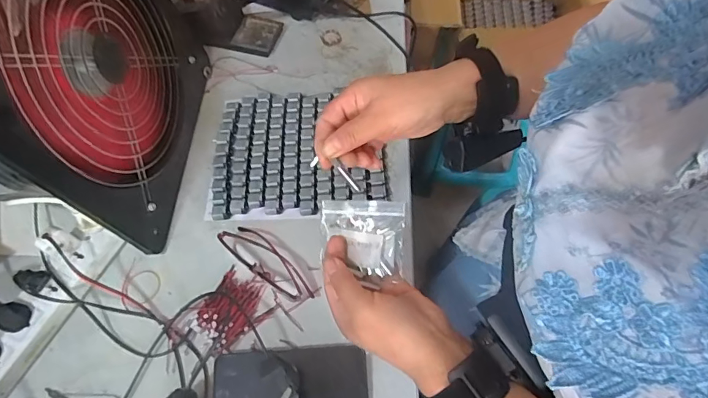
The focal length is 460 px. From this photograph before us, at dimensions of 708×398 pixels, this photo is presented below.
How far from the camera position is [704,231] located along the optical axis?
197 mm

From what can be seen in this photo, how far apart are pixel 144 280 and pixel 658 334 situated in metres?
0.55

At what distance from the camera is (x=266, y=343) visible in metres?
0.54

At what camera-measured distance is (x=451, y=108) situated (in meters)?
0.38

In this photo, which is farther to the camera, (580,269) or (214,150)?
(214,150)

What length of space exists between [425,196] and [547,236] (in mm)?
1270

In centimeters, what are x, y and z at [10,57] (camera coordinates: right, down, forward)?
(-29.7, -12.2, 39.3)

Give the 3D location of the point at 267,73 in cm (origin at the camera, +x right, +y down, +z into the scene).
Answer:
(-13.9, -20.3, 73.5)

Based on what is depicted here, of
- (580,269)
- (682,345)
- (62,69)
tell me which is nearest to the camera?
(682,345)

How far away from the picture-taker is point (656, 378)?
0.18 m

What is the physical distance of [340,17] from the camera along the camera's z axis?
0.77 meters

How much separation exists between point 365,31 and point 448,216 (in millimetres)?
833

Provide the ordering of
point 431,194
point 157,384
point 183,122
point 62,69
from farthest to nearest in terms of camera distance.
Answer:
1. point 431,194
2. point 183,122
3. point 157,384
4. point 62,69

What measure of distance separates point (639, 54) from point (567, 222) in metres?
0.10

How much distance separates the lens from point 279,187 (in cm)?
61.5

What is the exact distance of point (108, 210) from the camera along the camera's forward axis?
510 mm

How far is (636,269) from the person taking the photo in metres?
0.20

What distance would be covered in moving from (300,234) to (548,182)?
0.40 m

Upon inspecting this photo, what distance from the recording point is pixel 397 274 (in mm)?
391

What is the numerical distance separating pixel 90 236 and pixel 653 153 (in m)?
0.60

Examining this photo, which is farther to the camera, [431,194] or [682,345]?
[431,194]

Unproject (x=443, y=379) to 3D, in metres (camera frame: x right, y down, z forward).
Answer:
(0.062, 0.125, 0.316)

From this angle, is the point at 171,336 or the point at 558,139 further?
the point at 171,336
